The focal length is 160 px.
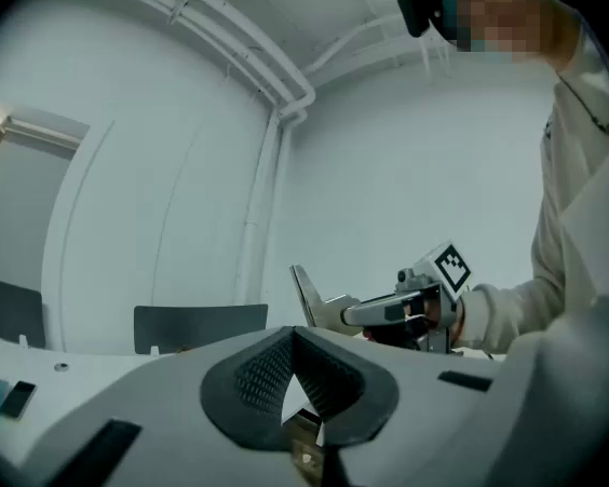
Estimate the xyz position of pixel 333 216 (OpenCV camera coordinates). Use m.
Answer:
(0.227, -0.214, 1.277)

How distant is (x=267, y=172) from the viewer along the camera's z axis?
1233mm

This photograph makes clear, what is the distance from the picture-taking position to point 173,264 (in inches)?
28.08

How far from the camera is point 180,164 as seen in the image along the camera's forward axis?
29.23 inches

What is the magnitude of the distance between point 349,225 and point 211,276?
1019 mm

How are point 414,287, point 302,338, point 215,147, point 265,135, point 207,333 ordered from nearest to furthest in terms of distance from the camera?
point 302,338 → point 414,287 → point 207,333 → point 215,147 → point 265,135

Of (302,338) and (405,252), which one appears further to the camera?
(405,252)

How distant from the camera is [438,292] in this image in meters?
0.168

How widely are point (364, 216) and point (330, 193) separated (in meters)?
0.346

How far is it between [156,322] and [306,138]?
1.989 m

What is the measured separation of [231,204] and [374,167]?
1.129m

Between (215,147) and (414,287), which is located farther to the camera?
(215,147)

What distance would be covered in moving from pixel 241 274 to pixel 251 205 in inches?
19.06

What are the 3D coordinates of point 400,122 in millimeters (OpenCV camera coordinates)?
(881, -1104, 1198)

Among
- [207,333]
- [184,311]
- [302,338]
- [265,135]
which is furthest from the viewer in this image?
[265,135]

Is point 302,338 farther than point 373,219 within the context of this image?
No

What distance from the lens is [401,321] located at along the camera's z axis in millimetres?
177

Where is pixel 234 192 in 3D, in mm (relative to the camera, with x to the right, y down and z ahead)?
(-484, -362, 1063)

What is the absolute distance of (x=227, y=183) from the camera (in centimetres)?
101.4

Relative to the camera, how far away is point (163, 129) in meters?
0.629

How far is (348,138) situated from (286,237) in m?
1.098

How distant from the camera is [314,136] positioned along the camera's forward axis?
157.8 cm

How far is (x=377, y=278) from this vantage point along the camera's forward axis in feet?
3.404
